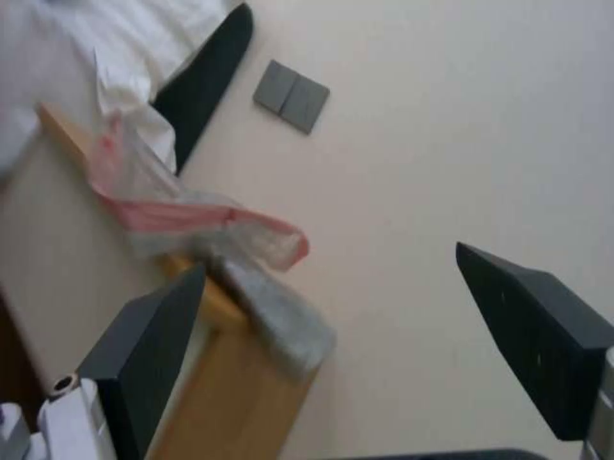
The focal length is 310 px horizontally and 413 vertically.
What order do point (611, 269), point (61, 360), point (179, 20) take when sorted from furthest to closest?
point (179, 20)
point (611, 269)
point (61, 360)

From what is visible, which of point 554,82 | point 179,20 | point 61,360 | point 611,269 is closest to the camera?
point 61,360

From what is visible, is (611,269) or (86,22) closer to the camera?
(611,269)

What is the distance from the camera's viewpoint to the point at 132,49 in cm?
60.3

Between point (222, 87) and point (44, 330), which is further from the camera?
point (222, 87)

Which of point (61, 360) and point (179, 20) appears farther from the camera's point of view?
point (179, 20)

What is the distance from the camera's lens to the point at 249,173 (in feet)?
2.355

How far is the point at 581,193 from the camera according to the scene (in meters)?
0.487

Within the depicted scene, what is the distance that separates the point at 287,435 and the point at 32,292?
417 millimetres

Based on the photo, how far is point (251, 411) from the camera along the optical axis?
1.302 ft

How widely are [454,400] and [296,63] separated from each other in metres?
0.615

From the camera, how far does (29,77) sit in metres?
0.472

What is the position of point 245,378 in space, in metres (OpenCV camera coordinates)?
(-0.069, 0.124, 0.348)

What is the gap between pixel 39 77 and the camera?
0.481 meters

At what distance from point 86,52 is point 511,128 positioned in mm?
747

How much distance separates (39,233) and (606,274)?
782 millimetres

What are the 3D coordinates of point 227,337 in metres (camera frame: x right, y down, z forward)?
(-0.074, 0.073, 0.287)

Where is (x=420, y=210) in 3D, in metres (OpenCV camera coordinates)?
(0.208, -0.029, 0.569)

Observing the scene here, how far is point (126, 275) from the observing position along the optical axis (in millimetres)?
315

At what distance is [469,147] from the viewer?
0.562 m

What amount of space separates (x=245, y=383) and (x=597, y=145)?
607mm

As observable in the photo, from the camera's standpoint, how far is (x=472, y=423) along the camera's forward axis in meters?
0.472

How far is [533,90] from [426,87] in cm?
18.0
